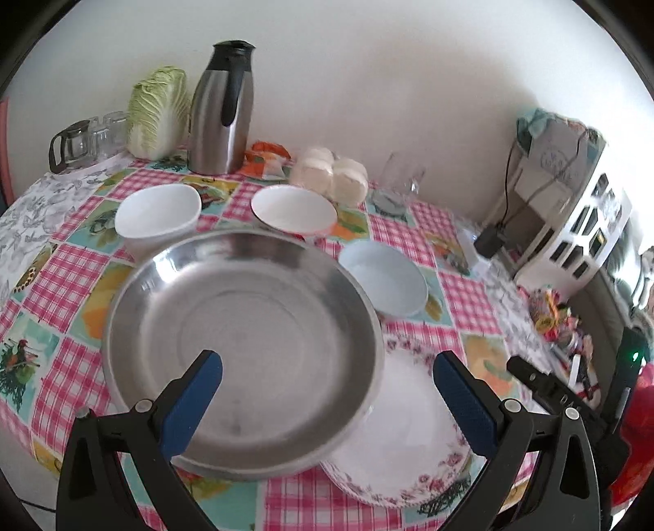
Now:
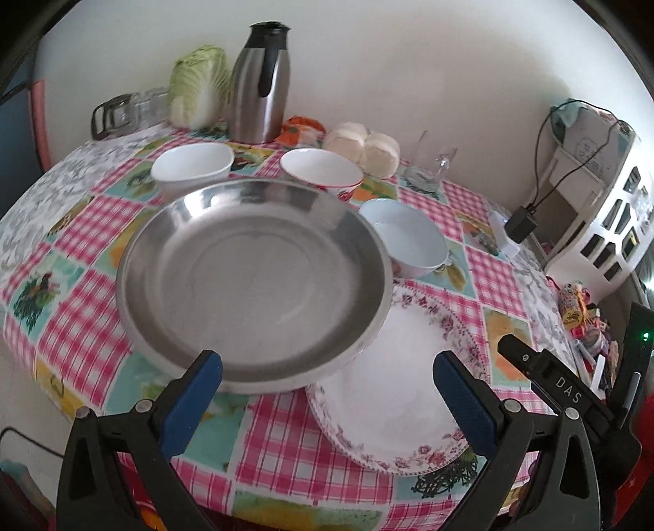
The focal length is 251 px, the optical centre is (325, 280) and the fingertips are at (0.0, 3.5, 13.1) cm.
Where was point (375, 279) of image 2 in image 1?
[365, 339]
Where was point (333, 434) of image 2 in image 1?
[344, 484]
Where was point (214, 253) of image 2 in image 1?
[198, 321]
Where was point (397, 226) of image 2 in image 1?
[376, 268]
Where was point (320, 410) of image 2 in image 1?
[329, 465]
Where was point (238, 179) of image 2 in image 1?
[209, 233]
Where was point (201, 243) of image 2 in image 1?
[181, 309]
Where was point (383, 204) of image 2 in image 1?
[361, 247]
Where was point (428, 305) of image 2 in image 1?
[412, 347]
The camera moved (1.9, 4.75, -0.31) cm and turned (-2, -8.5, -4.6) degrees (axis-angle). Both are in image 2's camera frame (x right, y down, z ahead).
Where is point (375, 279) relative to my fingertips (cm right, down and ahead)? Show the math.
Same point in image 1: (365, 339)
Lens distortion: small
Without the rotation = (365, 339) rotated by (2, 8.5, 4.6) degrees = (399, 336)
Parallax in y = 336 - 279 = 57 px
Pixels from centre = 336 - 280 = 56 px
Depth = (focal length × move down - pixels from centre × move ahead) / parallax = (251 × 4.75 - 56 × (-0.31)) / 57 = (1192.25 - (-17.36)) / 57 = 1209.61 / 57 = 21.2 cm
Right of the camera = (x - centre x) × depth / focal length = (375 - 325) × 21.2 / 251 = 4.2 cm
Down from the camera = (y - centre y) × depth / focal length = (279 - 280) × 21.2 / 251 = -0.1 cm
Offset = (right, down, depth) - fingertips = (4.2, -0.1, 21.2) - (0.0, 3.5, 13.1) = (4.2, -3.6, 8.1) cm
If I closed now, would that point be between the fingertips? no
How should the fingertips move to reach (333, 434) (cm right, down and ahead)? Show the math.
Same point in image 1: (344, 484)
Lens distortion: too large to triangulate
Estimated depth ≈ 15.0 cm
Right of the camera ≈ 0.5 cm
Down from the camera ≈ 10.6 cm
Offset = (right, down, depth) - fingertips = (0.5, 10.6, 15.0) - (0.0, 3.5, 13.1) = (0.5, 7.1, 1.9) cm
If I closed now, would that point be between the fingertips? no
